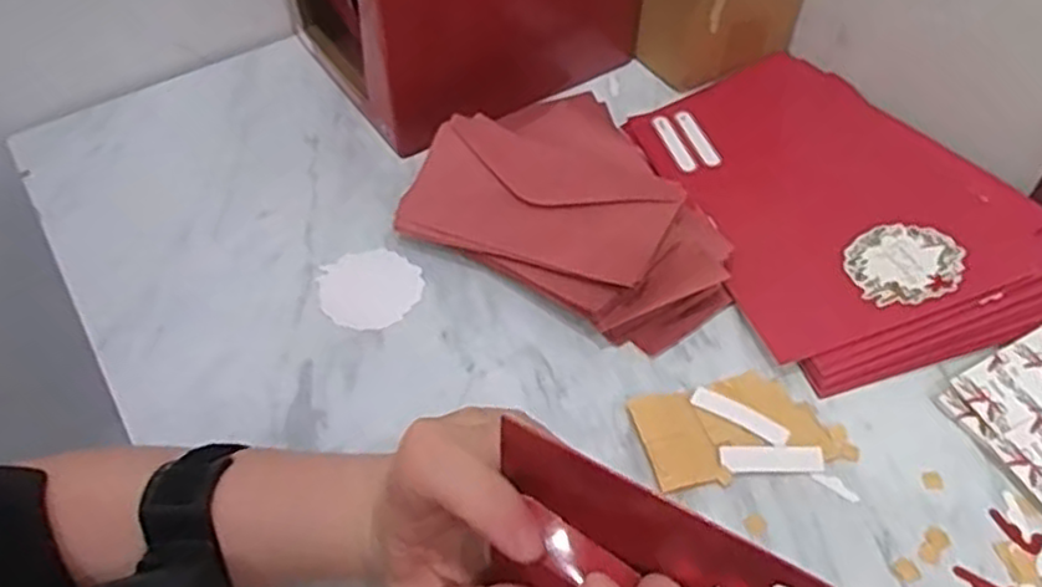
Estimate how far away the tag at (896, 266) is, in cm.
53.2
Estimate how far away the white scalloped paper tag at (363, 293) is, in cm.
55.7
